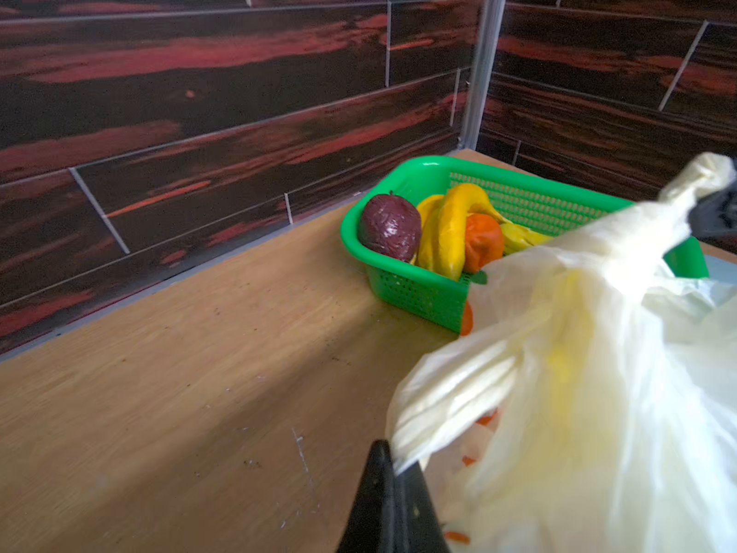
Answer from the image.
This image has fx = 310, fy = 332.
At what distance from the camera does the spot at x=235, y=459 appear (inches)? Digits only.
11.1

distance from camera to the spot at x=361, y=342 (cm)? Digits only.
36.4

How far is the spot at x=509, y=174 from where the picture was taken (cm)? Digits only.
43.5

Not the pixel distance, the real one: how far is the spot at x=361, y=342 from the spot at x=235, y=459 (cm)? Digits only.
15.9

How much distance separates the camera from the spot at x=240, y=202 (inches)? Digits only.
19.0

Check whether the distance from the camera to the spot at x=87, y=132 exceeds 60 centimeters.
no

